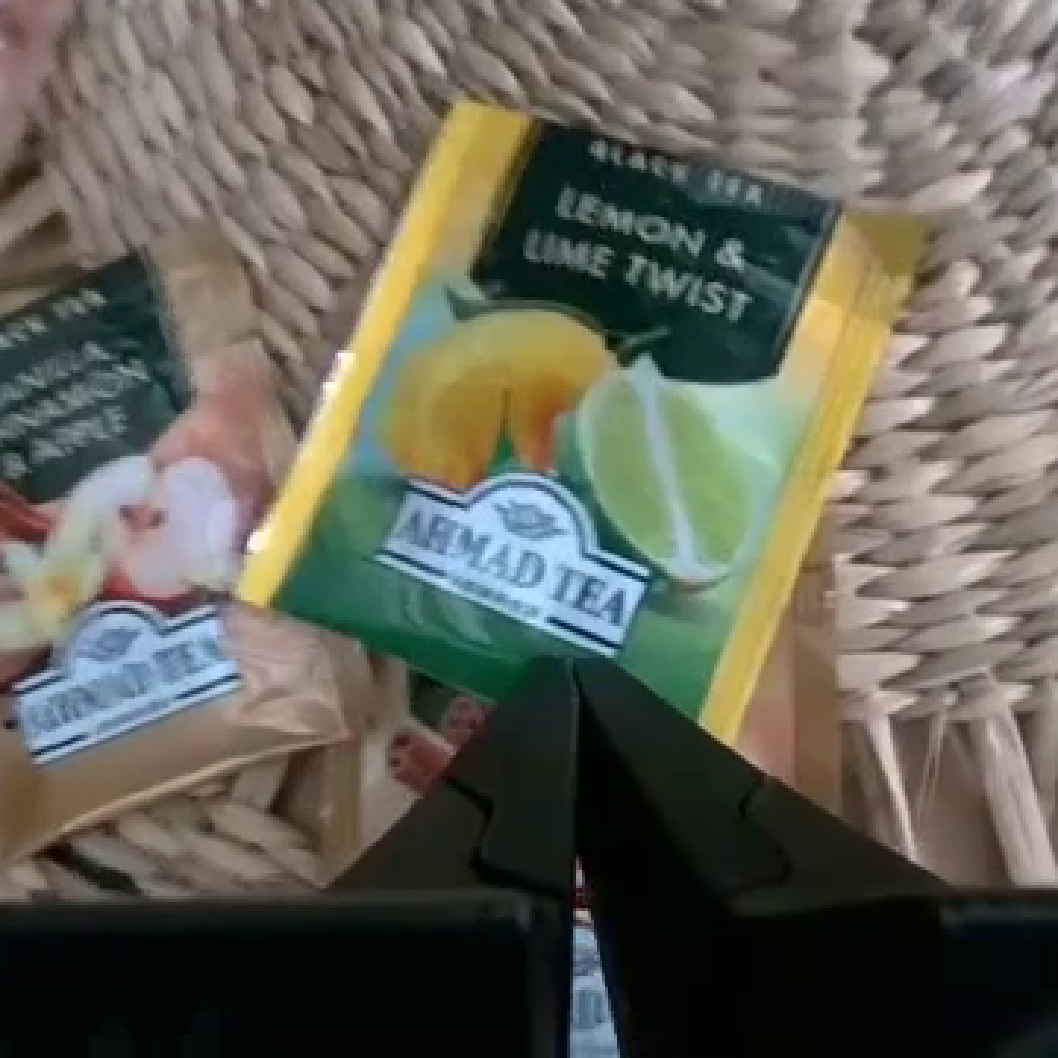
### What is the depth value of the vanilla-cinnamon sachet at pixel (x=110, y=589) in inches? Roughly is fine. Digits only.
5

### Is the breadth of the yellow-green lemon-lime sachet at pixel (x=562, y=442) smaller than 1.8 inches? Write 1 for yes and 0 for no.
0

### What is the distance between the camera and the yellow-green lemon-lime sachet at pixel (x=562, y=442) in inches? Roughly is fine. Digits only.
5

